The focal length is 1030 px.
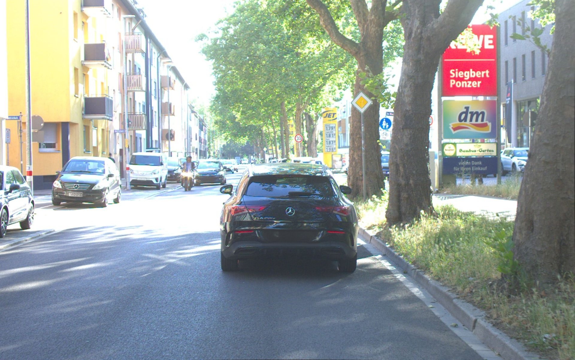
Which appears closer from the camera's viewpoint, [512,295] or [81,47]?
[512,295]

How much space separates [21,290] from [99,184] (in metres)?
21.2

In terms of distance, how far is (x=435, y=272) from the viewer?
1262 cm

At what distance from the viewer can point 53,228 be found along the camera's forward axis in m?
23.1

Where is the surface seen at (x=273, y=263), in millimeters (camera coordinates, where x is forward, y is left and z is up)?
(12934, 155, -1087)

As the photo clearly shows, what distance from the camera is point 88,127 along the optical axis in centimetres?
5297

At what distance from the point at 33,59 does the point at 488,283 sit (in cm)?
4326

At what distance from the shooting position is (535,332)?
8094 mm

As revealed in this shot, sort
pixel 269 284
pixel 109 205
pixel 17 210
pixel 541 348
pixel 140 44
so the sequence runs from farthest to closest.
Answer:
pixel 140 44 > pixel 109 205 > pixel 17 210 > pixel 269 284 > pixel 541 348

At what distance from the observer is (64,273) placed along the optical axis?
45.7ft

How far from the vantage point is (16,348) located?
8251 mm

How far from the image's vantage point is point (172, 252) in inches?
639

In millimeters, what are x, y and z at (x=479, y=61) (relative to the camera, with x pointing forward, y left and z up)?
(37094, -6994, 4107)

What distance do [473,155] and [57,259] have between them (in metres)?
23.8

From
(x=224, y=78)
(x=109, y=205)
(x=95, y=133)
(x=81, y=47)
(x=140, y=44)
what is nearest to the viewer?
(x=109, y=205)

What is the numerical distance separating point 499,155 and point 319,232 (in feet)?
85.4

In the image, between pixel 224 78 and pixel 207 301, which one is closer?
pixel 207 301

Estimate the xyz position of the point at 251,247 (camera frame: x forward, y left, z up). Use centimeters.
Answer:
(1231, 40, -85)

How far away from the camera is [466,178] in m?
37.6

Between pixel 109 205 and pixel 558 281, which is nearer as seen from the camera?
pixel 558 281

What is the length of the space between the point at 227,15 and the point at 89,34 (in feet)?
55.6

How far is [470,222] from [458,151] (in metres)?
19.5

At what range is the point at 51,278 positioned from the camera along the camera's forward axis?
13.1 meters
